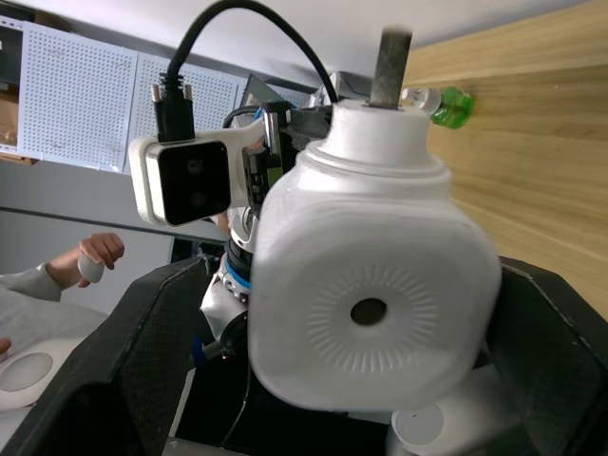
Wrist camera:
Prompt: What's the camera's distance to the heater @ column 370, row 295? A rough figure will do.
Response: 8 cm

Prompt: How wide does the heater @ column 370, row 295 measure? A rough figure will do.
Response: 6 cm

